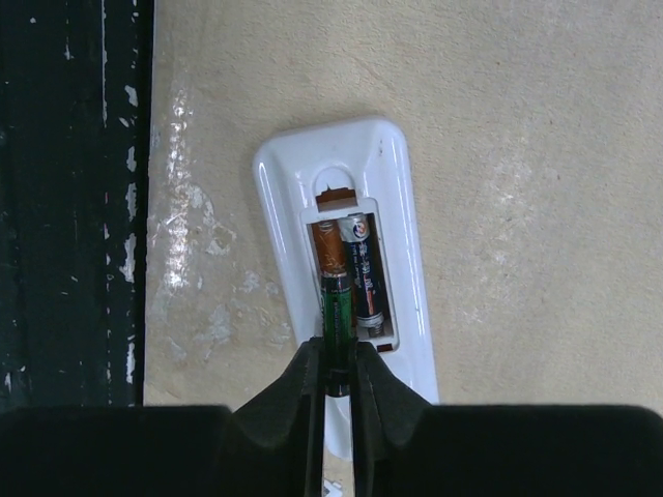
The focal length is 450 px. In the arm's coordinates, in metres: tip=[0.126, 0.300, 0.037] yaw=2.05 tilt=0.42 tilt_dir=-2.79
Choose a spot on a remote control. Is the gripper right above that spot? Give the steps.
Remote control: at (395, 186)
Going straight down, the gripper lands at: (339, 334)
Gap right in the picture ≈ 0.019 m
Gap up in the picture ≈ 0.047 m
Picture right, in the arm's axes = (cos(yaw), sin(yaw)) = (cos(2.05), sin(2.05)) = (-0.461, 0.887)
Picture up, in the arm's axes = (-sin(yaw), cos(yaw)) = (-0.887, -0.461)
Move = gap right × picture right + gap up × picture up = 0.019 × (-0.461, 0.887) + 0.047 × (-0.887, -0.461) = (-0.050, -0.005) m
Target = tip + move = (0.126, 0.300) + (-0.050, -0.005) = (0.076, 0.295) m
Distance to move = √((-0.050)² + (-0.005)²) = 0.050 m
Lined up (within 0.02 m)? 0.050 ≥ 0.02, so no
